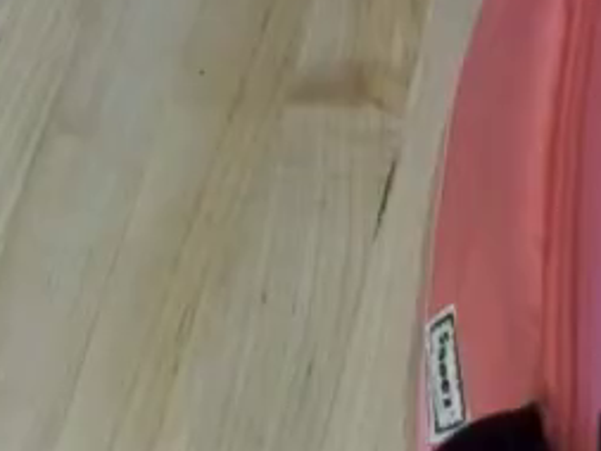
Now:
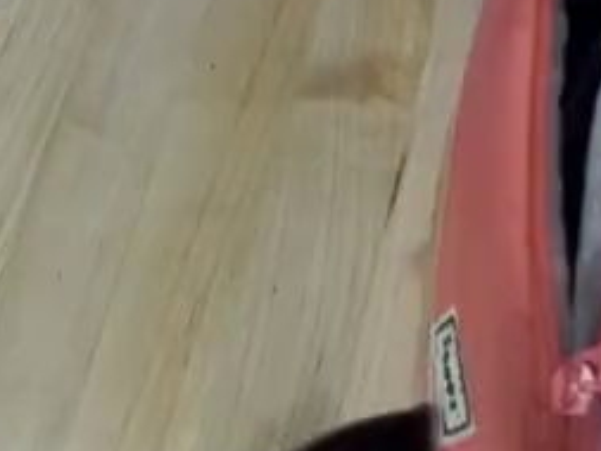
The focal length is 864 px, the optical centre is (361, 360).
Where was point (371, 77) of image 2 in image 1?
[361, 83]
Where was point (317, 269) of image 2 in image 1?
[307, 277]
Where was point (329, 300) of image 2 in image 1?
[319, 308]
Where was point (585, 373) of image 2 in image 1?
moved
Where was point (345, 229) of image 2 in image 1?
[335, 236]
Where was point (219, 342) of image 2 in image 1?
[209, 351]
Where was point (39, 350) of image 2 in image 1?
[27, 359]
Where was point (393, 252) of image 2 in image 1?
[383, 260]
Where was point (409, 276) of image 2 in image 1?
[400, 284]
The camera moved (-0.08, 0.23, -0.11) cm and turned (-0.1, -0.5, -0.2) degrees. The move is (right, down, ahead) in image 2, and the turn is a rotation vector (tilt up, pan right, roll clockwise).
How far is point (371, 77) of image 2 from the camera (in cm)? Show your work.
In image 1: (361, 83)
Lens distortion: small
With the camera's turn undone = (361, 83) rotated by (0.1, 0.5, 0.2) degrees = (370, 81)
Shift in y = 81 − 77 = 4 px, too small to triangulate
Depth ≈ 33.0 cm
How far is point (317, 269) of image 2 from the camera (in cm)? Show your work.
In image 1: (307, 277)
Lens distortion: small
With the camera's turn undone = (307, 277) rotated by (0.1, 0.5, 0.2) degrees = (315, 275)
Shift in y = 275 − 269 = 6 px, too small to triangulate
Depth ≈ 30.9 cm
